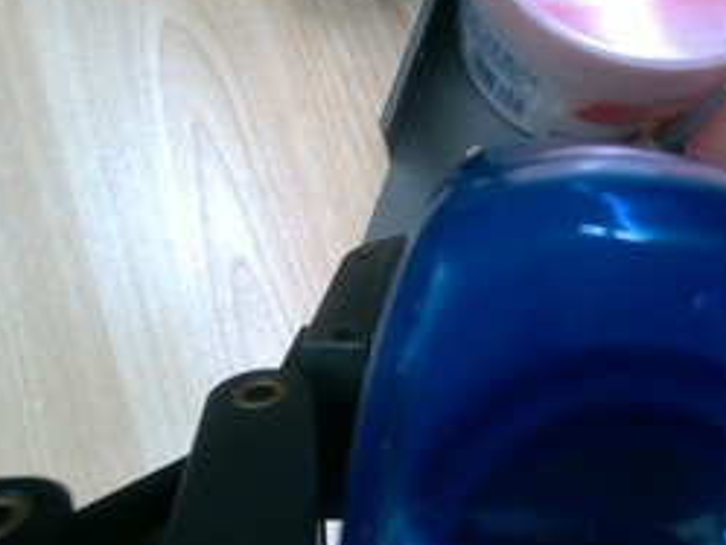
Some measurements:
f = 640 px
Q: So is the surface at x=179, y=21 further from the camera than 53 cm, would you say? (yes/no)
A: No
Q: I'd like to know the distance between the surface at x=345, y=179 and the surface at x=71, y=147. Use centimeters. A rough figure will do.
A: They're about 9 cm apart.
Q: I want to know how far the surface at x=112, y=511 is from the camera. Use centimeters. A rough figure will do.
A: It's 7 cm away.
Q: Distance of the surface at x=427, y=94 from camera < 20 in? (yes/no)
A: Yes
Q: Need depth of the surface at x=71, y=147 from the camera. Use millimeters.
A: About 229 mm.
